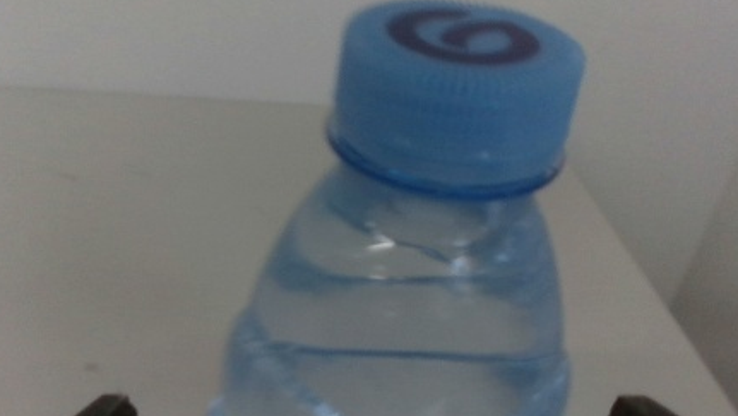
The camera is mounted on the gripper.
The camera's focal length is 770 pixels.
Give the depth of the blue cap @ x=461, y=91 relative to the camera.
18.0 in
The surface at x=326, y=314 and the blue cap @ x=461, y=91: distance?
8.1 in
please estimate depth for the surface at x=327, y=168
15.6 in
